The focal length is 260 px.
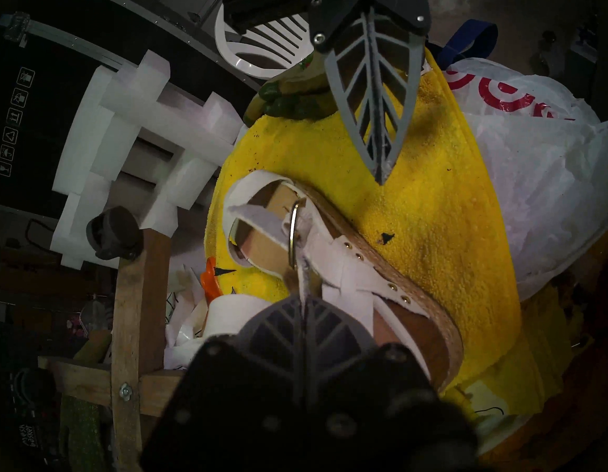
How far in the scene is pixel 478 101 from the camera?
0.162 metres

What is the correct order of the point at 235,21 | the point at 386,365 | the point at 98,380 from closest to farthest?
the point at 386,365 < the point at 235,21 < the point at 98,380

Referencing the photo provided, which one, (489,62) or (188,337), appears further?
(188,337)

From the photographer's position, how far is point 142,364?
0.220 m

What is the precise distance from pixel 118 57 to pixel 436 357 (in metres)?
1.173

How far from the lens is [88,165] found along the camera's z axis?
0.830m

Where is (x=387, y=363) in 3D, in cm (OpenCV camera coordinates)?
(2.3, 3.5, 6.8)

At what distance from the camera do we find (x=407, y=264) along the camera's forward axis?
158 millimetres

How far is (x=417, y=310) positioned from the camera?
11.9cm

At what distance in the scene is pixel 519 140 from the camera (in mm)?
134

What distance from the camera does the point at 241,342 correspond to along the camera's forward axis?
0.077m

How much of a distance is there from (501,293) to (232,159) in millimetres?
322

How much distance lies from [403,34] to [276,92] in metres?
0.169

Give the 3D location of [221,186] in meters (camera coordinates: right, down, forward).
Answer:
(-0.115, -0.069, 0.348)

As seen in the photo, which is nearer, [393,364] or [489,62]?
[393,364]

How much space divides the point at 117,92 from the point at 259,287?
70.2cm

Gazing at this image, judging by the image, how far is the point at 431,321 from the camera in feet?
0.391
